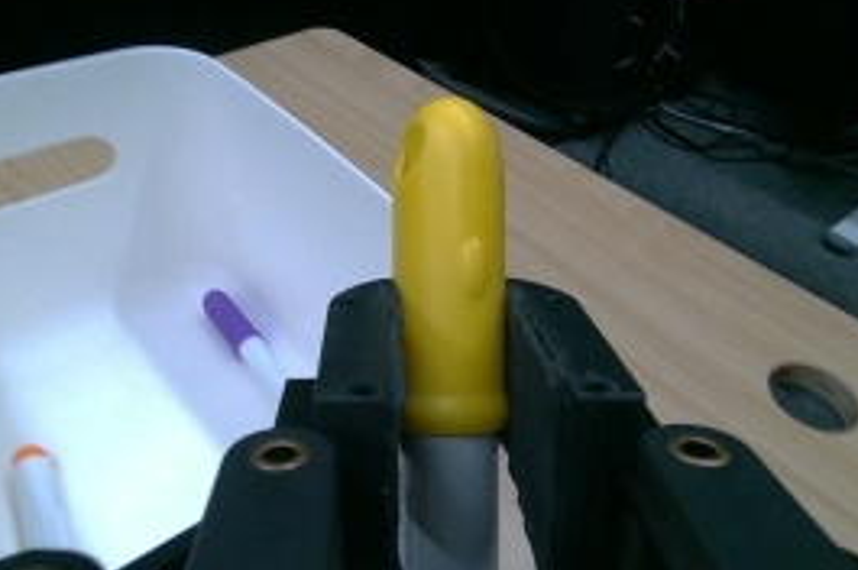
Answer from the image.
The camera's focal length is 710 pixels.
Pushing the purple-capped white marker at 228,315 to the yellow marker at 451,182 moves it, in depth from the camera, closer
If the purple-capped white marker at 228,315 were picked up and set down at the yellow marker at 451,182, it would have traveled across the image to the right.
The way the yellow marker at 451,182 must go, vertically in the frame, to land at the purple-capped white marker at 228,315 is down.
